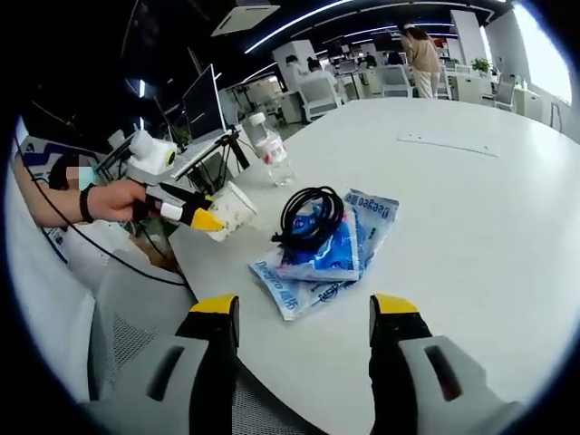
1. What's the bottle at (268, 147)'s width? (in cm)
6.4 centimeters wide.
